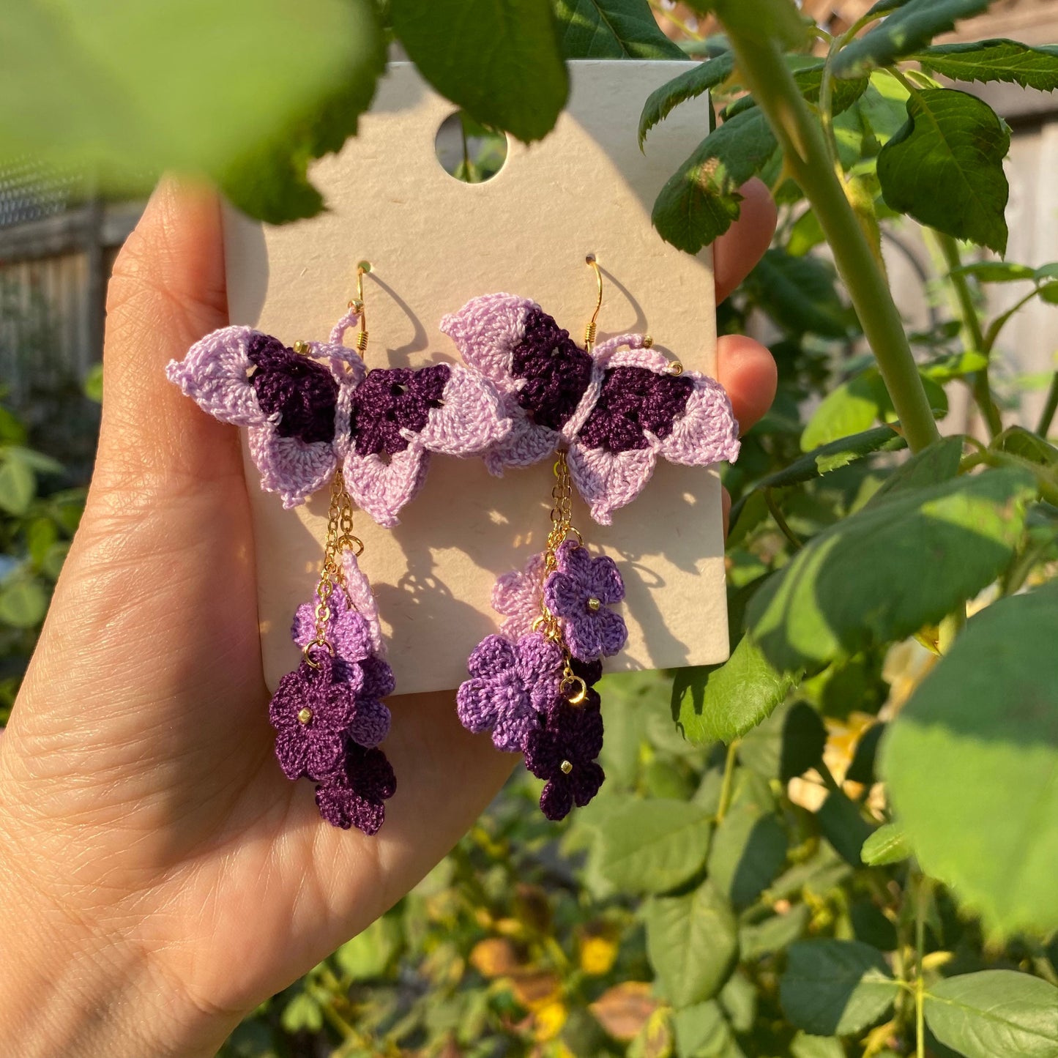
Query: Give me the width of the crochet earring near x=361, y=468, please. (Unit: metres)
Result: 0.039 metres.
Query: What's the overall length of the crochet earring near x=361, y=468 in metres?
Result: 0.089 metres.
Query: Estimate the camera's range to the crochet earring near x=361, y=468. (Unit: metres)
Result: 0.230 metres.
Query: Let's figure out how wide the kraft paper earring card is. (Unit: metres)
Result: 0.077 metres.
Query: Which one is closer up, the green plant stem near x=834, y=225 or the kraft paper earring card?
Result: The green plant stem.
